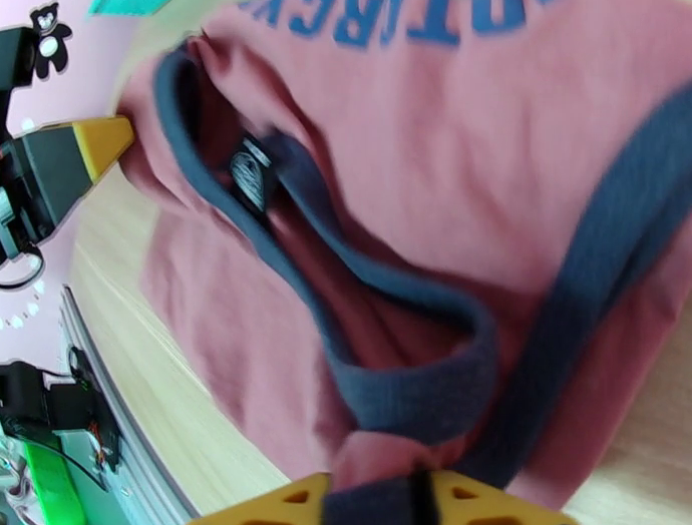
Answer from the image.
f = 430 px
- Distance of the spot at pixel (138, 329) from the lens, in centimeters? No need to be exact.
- 33 cm.
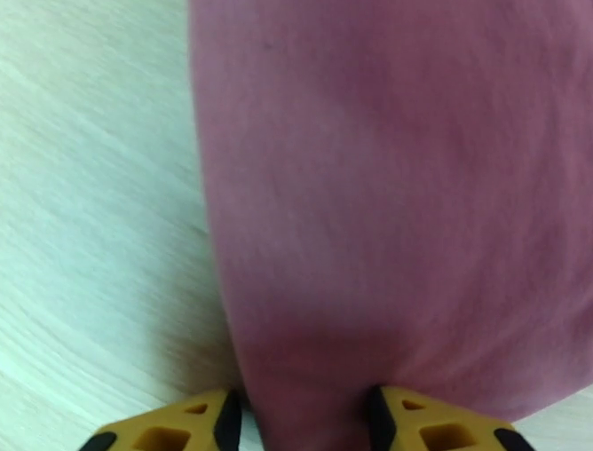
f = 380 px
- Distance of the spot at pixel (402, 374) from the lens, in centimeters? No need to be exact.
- 9 cm.
